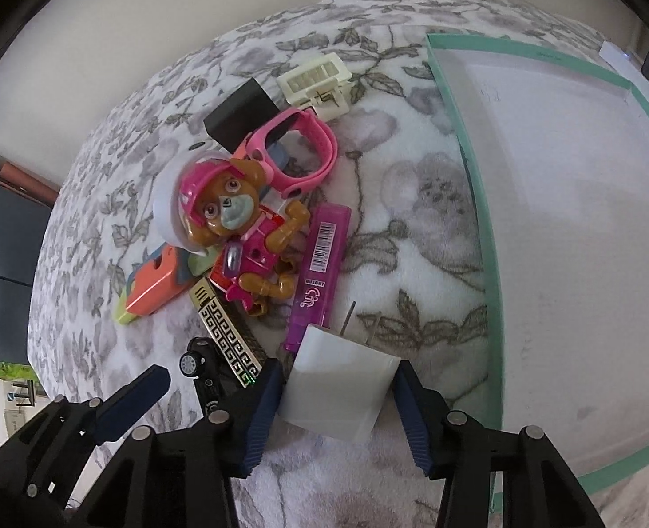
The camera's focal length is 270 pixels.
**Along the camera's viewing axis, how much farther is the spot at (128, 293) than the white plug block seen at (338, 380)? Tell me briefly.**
Looks like 7.6 centimetres.

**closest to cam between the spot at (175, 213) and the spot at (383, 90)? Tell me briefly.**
The spot at (175, 213) is the nearer one.

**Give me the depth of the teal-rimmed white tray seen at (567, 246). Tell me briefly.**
Depth: 10.4 centimetres.

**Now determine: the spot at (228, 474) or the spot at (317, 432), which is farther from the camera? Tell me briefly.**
The more distant is the spot at (317, 432).

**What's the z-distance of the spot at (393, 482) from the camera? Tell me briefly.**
Maybe 10.2 centimetres.

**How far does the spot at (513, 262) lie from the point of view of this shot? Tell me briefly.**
Depth: 11.4 centimetres.

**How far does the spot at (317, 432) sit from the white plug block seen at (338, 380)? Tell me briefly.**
They're about 2.7 centimetres apart.

